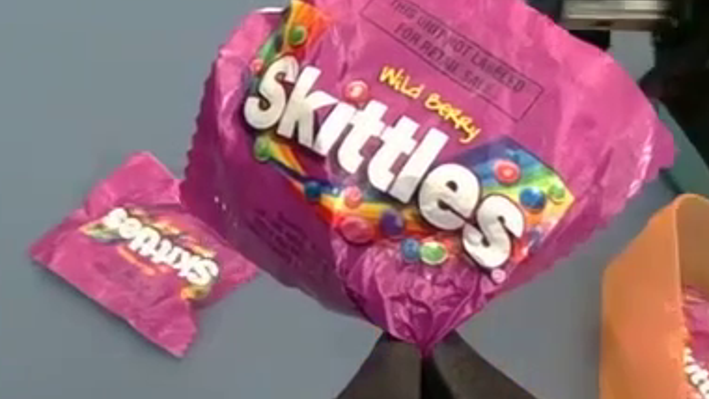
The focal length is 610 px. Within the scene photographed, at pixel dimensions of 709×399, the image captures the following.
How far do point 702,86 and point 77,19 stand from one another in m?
0.300

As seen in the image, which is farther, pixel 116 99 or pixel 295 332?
pixel 116 99

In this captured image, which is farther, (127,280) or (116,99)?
(116,99)

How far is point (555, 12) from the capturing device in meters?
0.184

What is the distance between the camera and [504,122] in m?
0.102

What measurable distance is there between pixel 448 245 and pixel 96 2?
1.023ft

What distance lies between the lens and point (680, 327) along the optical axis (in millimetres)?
266

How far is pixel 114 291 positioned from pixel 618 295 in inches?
10.23

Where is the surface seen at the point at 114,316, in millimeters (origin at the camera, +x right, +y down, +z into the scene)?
(-104, 51, 262)

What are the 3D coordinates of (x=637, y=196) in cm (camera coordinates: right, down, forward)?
(18.6, -0.1, 39.7)

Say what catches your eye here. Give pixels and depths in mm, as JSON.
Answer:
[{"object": "magenta-pink candy packet", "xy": [415, 153], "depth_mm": 101}]

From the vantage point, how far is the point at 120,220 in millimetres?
276

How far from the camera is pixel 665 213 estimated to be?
0.313 m

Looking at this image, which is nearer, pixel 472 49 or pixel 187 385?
pixel 472 49

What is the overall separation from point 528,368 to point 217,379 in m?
0.159

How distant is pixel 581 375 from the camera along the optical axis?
1.037ft

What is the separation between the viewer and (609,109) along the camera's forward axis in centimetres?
10.3

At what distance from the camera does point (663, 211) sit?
315 millimetres
